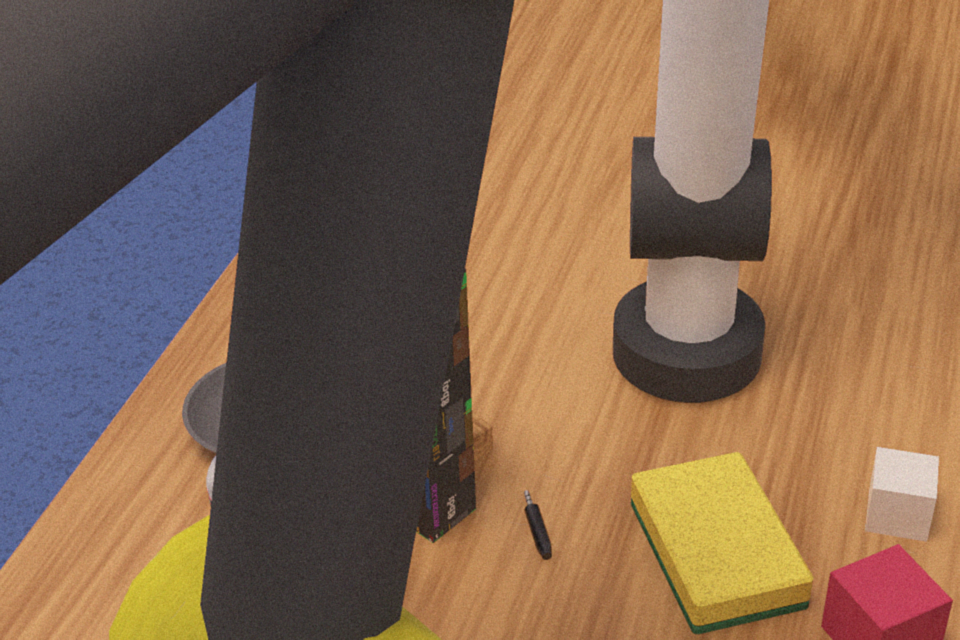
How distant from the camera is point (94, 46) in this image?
1.223ft

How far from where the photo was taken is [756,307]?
956 millimetres

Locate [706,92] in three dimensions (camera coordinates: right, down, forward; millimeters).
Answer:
(119, -120, 807)

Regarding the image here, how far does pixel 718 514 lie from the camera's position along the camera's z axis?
0.83 meters

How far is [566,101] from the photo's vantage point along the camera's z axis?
1.23 m

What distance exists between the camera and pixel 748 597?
789mm

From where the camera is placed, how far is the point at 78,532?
0.87m

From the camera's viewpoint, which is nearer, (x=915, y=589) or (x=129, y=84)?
(x=129, y=84)

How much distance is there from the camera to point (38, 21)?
1.205ft

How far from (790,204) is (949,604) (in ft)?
1.36

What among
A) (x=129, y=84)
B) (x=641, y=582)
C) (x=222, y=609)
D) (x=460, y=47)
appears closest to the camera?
(x=129, y=84)

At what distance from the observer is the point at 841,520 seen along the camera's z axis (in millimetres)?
859

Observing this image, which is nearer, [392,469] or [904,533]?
[392,469]

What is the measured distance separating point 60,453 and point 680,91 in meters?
1.40

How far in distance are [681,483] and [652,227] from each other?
0.15 meters

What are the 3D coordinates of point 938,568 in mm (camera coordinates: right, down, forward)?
(249, 135, 829)

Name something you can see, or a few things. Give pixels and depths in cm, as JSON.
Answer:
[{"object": "plug", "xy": [537, 528], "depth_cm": 84.9}, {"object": "cube", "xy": [885, 600], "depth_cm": 75.7}]

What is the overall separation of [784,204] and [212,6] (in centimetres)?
77.2
